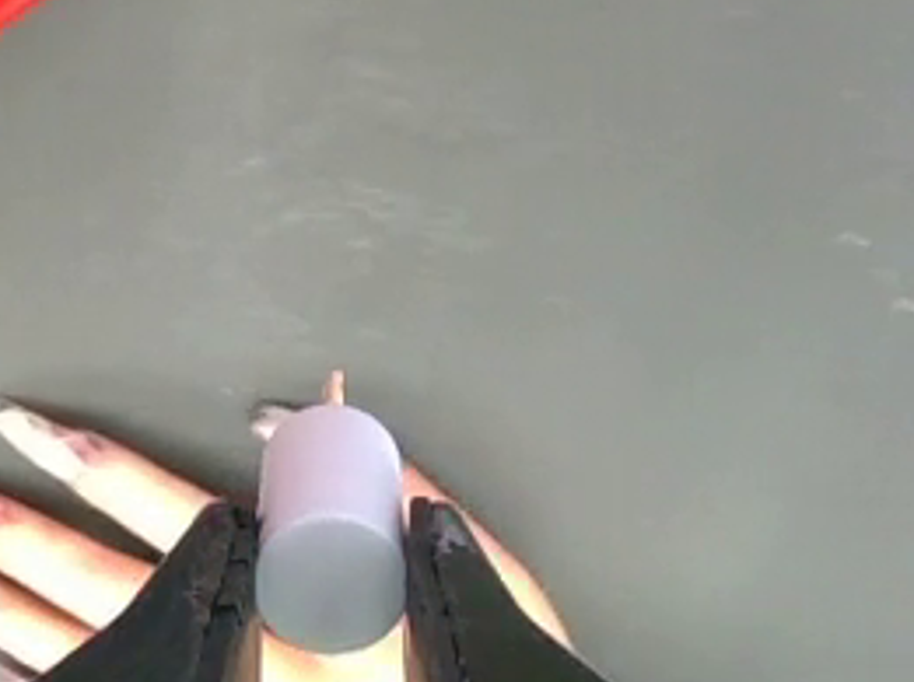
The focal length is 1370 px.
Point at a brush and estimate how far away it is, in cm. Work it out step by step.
Pixel: (323, 519)
Edge pixels: (260, 512), (400, 512)
Size in pixels = 400 - 260 = 140 px
Real size ≈ 1.4 cm
Distance = focal length * real size / size in pixels = 1370 * 1.4 / 140 = 13.7 cm
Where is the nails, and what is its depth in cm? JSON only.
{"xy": [36, 435], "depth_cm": 28.0}
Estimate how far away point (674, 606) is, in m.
0.36
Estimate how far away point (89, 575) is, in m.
0.28
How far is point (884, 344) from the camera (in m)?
0.36
